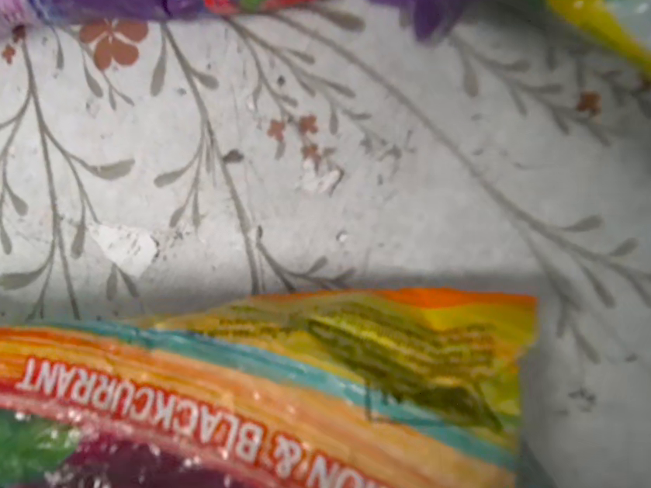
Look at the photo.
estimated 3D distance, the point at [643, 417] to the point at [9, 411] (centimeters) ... 10.7
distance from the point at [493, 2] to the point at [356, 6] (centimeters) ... 2.4
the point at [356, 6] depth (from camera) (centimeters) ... 10.7
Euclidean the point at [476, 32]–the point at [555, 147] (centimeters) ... 2.4
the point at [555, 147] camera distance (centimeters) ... 10.3
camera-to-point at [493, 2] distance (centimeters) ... 10.5
